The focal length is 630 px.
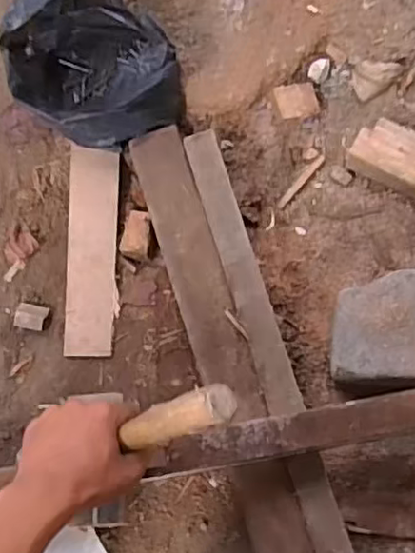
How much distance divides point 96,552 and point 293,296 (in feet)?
1.273

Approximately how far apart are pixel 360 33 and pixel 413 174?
0.679 ft

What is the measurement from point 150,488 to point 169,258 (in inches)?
10.86

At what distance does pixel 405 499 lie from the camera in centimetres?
67.7

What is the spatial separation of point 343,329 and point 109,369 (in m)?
0.279

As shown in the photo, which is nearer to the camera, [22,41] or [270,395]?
[270,395]

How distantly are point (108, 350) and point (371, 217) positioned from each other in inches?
14.08

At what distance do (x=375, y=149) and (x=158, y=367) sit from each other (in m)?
0.359

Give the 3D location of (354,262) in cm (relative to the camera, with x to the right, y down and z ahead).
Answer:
(17.5, -1.5, 77.0)

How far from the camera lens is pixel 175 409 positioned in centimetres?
43.7

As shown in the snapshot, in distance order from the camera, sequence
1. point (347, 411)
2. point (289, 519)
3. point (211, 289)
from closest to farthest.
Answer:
1. point (347, 411)
2. point (289, 519)
3. point (211, 289)

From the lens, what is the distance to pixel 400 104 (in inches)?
32.14

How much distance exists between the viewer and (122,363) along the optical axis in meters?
0.755

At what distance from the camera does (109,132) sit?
2.516ft

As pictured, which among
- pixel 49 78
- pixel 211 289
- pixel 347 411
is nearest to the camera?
pixel 347 411

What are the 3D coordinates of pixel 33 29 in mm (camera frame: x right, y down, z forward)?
(-207, -289, 791)

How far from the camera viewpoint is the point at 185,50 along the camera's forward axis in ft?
2.777

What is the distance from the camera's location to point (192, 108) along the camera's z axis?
833 millimetres

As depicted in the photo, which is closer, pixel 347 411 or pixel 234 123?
pixel 347 411

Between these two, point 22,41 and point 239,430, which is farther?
point 22,41

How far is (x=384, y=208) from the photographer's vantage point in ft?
2.597

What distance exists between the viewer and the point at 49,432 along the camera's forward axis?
46.7cm

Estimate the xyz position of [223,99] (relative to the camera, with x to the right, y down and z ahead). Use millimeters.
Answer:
(19, -217, 826)
